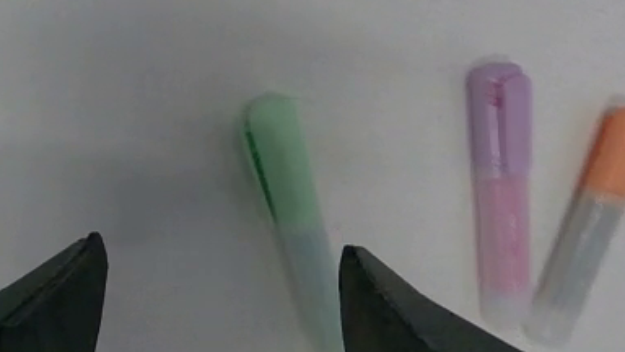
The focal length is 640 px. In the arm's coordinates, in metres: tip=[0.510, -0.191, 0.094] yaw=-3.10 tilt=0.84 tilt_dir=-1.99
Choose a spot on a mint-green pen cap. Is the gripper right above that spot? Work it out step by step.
Mint-green pen cap: at (274, 140)
Going straight down, the gripper lands at: (134, 203)
Error right in the image ≈ 0.048 m
Error up in the image ≈ 0.021 m
Image right, in the arm's axes = (cos(yaw), sin(yaw)) = (cos(-3.10), sin(-3.10)) = (-0.999, -0.042)
Image up, in the arm's axes = (-sin(yaw), cos(yaw)) = (0.042, -0.999)
Move = error right × image right + error up × image up = 0.048 × (-0.999, -0.042) + 0.021 × (0.042, -0.999) = (-0.047, -0.023) m
Goal = tip + move = (0.510, -0.191) + (-0.047, -0.023) = (0.463, -0.214) m
Distance to move = √((-0.047)² + (-0.023)²) = 0.052 m
Lined up (within 0.02 m)? 0.052 ≥ 0.02, so no
